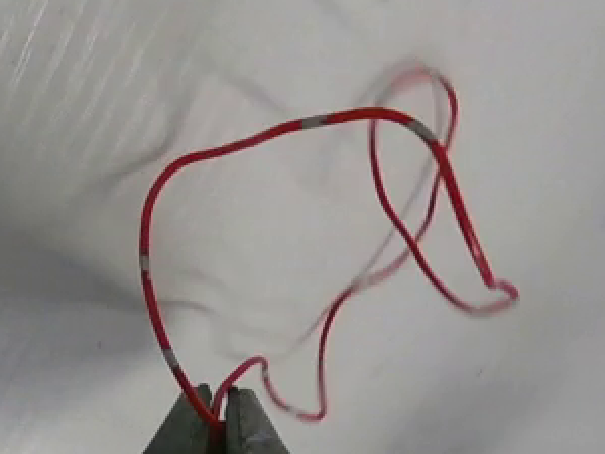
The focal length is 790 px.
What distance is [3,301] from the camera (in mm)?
118

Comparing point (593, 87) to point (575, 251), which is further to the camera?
point (575, 251)

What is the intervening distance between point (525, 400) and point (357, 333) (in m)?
0.181

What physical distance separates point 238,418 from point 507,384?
0.227 metres

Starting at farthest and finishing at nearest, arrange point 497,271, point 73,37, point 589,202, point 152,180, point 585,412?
point 585,412 → point 589,202 → point 497,271 → point 152,180 → point 73,37

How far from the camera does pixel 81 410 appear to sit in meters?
0.144

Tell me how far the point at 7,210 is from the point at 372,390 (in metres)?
0.147

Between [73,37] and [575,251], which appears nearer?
[73,37]

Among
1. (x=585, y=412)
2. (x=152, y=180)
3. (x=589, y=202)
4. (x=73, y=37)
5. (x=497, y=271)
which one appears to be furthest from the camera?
(x=585, y=412)

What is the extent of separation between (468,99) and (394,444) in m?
0.137

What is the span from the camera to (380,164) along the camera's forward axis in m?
0.172

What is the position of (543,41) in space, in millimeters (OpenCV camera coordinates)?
(55, -42, 193)

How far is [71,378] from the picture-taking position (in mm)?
137

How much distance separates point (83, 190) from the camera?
11.8 centimetres

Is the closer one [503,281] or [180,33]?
[180,33]

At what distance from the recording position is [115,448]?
15.8 centimetres

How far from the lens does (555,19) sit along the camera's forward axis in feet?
0.630

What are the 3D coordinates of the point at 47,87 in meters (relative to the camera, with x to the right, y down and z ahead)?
(-0.034, -0.018, 0.105)

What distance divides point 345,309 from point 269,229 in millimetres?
47

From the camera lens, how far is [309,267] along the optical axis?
173mm

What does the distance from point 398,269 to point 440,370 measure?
0.241 feet

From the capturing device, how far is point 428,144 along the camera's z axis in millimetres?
181

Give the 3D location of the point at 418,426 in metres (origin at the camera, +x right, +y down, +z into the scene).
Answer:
(0.041, 0.071, 0.280)
